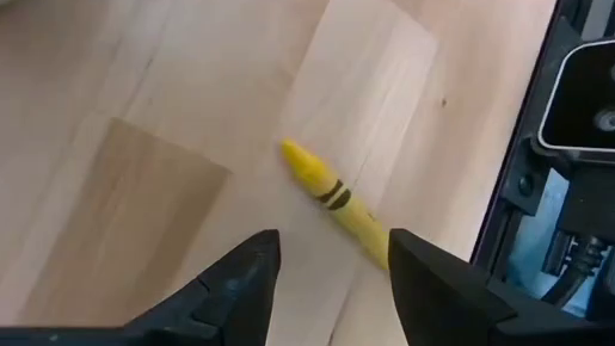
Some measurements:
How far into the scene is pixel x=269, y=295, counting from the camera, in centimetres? ~9.1 centimetres.
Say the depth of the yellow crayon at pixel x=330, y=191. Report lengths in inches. ~4.5 inches.
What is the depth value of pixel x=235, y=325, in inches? ~2.4 inches.
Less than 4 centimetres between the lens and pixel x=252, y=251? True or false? False.
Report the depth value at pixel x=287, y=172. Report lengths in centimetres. ~11.0 centimetres.
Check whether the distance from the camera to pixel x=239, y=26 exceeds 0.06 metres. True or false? True.
